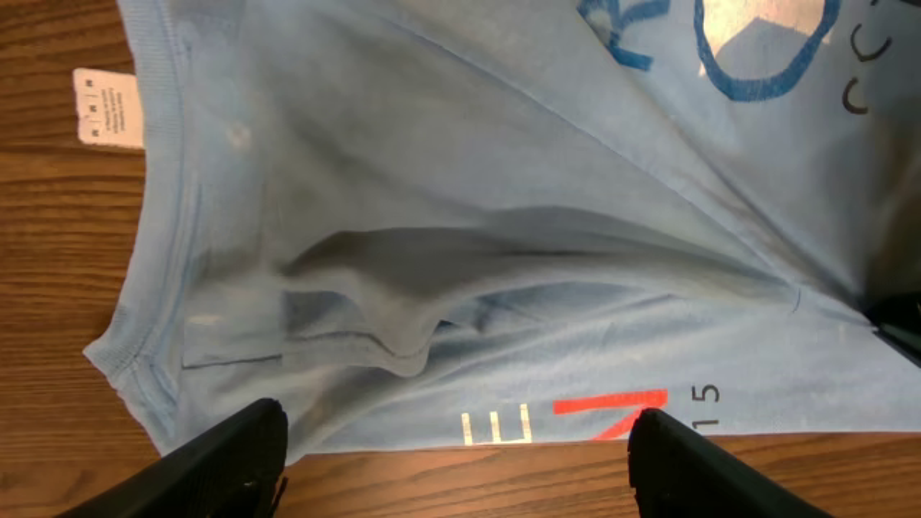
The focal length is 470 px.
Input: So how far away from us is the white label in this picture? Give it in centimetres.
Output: 17 cm
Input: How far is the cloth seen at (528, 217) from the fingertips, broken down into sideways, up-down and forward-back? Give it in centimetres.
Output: right: 3 cm, up: 1 cm, forward: 10 cm
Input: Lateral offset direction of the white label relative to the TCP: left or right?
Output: left
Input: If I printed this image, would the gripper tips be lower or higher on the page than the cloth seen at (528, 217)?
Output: lower
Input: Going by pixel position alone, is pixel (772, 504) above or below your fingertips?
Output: below
